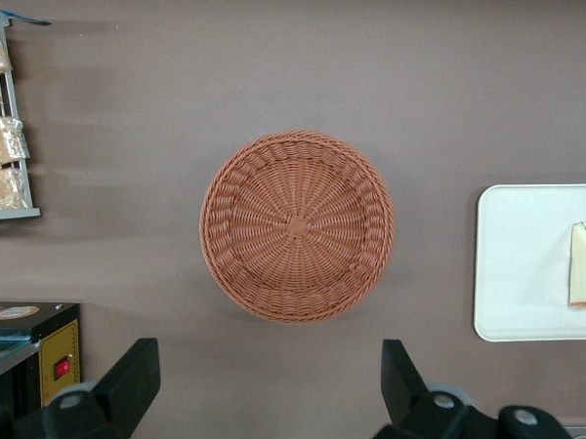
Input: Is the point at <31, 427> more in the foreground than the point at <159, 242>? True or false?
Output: True
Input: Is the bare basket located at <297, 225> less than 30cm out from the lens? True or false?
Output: False
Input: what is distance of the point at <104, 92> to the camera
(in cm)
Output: 61.1
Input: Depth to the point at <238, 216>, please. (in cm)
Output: 61.2
